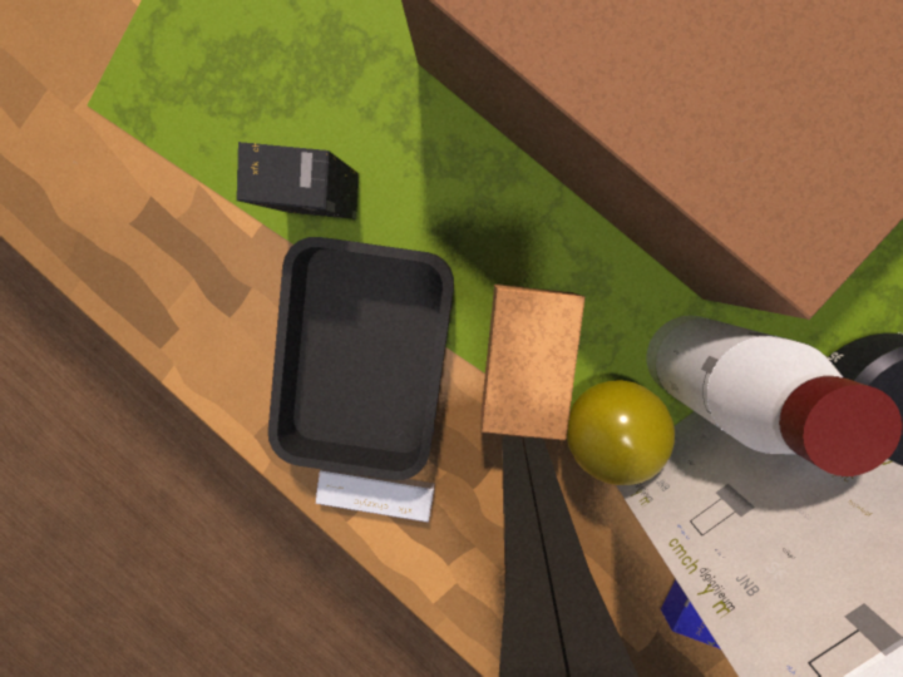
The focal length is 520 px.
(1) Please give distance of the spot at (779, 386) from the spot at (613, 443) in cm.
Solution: 7.8 cm
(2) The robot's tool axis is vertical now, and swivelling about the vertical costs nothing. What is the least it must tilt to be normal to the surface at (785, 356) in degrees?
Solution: 69 degrees
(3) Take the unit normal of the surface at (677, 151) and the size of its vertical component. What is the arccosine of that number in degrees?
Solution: 0 degrees
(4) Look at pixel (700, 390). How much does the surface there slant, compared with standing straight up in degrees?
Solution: 0 degrees
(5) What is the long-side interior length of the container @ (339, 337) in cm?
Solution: 10.8 cm
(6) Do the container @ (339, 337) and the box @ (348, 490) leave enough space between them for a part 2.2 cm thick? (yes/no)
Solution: no
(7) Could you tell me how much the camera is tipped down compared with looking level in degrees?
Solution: 81 degrees
